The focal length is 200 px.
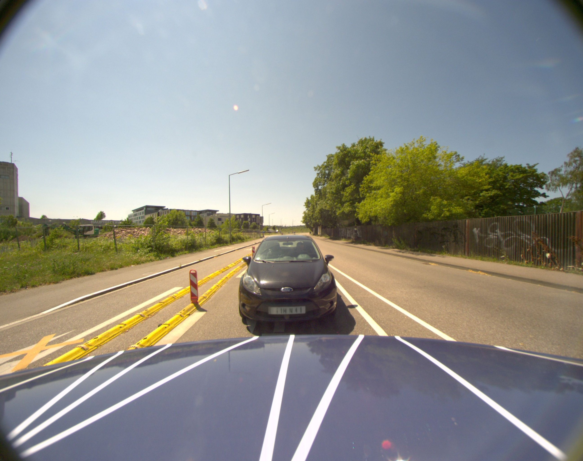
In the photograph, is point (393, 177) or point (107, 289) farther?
point (393, 177)

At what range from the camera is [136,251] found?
11.7 metres

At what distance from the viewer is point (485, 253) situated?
997 cm

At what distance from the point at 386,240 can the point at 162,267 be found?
17.4 m

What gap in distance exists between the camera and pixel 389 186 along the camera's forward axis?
1517 cm

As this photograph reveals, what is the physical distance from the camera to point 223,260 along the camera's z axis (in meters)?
12.7

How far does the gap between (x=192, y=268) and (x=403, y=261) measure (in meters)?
11.1

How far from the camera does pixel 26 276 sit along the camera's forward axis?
6.46m

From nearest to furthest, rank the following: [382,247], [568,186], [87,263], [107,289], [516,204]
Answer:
[107,289] < [87,263] < [382,247] < [516,204] < [568,186]

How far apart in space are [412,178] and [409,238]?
4.45 metres

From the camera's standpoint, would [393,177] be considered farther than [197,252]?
No

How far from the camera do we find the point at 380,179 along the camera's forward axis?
16818 millimetres

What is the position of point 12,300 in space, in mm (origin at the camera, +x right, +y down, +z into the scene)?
(-7121, 1719, 5205)

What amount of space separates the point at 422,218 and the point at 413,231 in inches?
57.1

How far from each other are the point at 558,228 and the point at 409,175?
8206 millimetres

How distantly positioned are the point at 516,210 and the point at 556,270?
174 feet

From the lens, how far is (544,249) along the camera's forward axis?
7132 mm

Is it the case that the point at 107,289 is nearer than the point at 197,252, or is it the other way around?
the point at 107,289

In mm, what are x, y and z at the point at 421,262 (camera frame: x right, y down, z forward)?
(6762, 1554, 10735)

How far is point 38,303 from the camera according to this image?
500 centimetres

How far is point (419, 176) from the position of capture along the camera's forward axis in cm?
1446

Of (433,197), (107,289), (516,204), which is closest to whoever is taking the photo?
(107,289)

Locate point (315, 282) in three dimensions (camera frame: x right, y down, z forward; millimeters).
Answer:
(357, 784, 3248)
